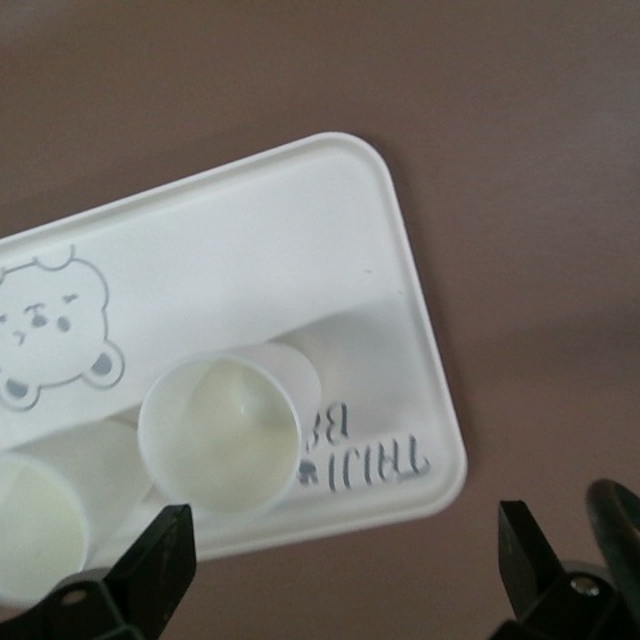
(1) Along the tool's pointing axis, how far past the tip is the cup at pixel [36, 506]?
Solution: The cup at pixel [36, 506] is 10.2 cm ahead.
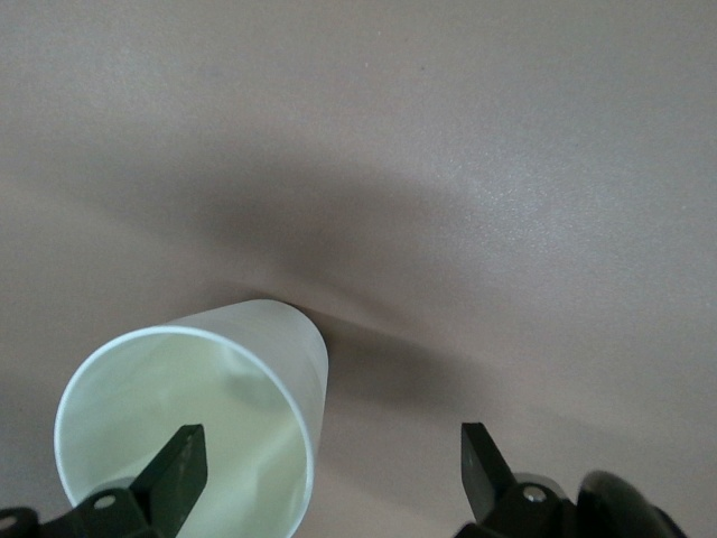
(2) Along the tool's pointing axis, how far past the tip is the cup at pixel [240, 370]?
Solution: The cup at pixel [240, 370] is 3.7 cm ahead.
